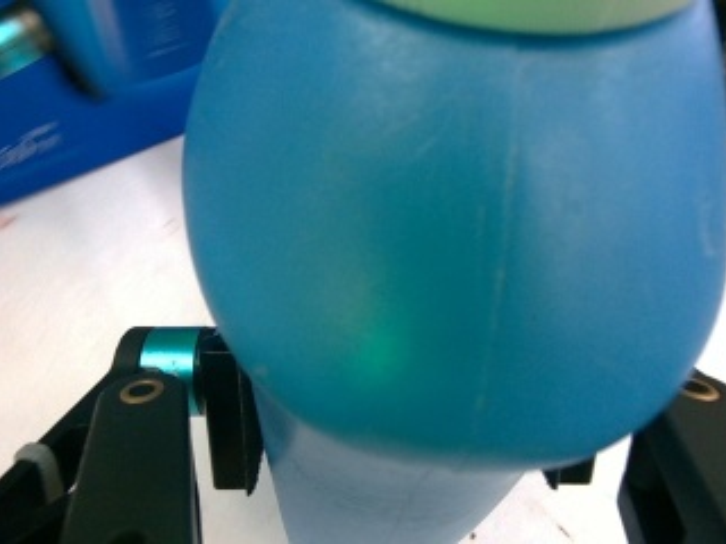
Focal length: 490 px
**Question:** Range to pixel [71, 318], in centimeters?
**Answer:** 22.9

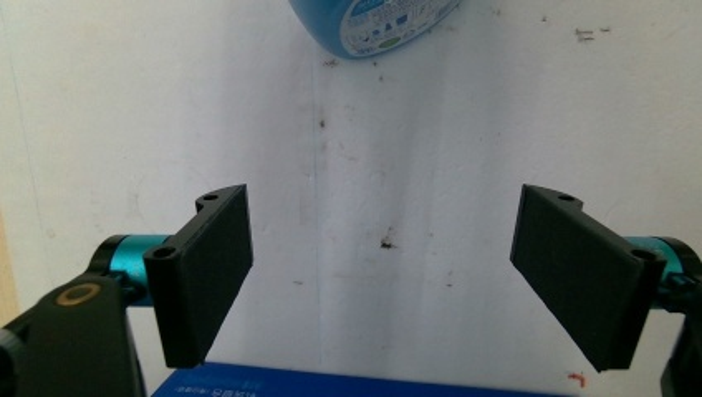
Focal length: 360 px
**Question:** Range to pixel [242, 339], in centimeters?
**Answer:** 22.3

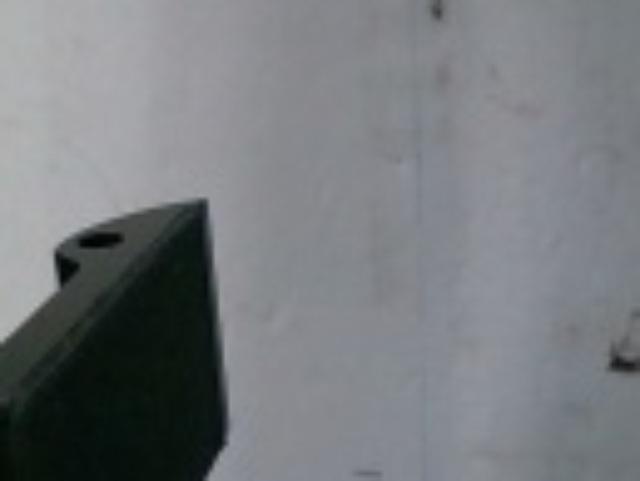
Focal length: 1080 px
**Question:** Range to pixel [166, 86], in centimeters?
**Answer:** 21.9

